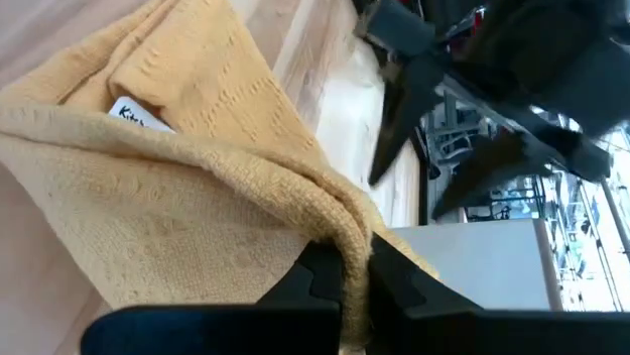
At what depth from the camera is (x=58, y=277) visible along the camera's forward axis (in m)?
0.147

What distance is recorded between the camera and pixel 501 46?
0.564 ft

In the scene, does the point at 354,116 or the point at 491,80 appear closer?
the point at 491,80

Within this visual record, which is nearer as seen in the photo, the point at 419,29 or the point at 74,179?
the point at 74,179

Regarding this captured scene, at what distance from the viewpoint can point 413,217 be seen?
705mm

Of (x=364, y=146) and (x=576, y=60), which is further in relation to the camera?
(x=364, y=146)

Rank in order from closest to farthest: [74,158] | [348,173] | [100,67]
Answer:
[74,158]
[100,67]
[348,173]

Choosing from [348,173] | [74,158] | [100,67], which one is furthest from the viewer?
[348,173]

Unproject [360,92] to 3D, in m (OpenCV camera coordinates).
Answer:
(0.072, -0.136, 0.521)

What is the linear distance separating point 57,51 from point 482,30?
21.9 cm

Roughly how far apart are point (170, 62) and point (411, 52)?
0.141 metres

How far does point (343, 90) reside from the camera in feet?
1.513

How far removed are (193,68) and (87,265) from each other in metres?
0.132

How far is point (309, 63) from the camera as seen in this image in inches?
15.06

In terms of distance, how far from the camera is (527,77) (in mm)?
157

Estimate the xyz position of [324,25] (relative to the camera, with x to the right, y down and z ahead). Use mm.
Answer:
(12, -202, 434)

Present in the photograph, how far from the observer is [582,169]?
199mm

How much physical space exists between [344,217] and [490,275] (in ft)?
1.013

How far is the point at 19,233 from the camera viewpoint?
137 mm

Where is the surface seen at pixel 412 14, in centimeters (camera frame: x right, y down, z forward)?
(5.1, -8.5, 16.9)

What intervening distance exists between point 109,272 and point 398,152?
0.169 m

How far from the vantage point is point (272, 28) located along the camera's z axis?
0.323 meters
